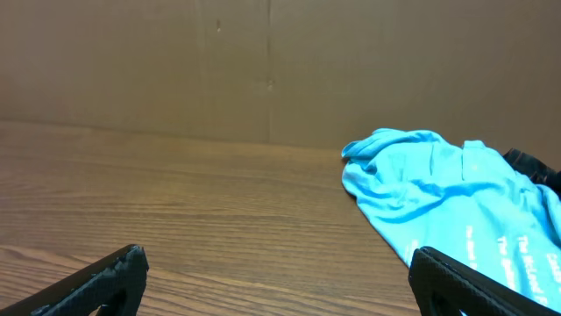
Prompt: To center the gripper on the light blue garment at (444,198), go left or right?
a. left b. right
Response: b

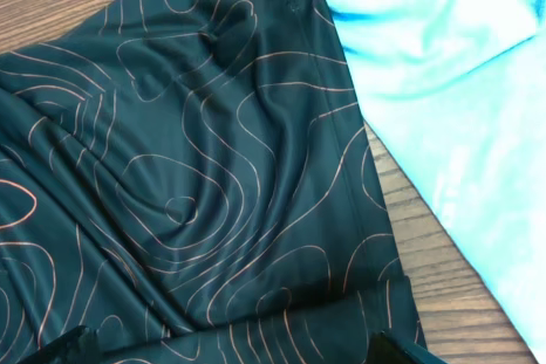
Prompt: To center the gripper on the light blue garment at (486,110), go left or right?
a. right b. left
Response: a

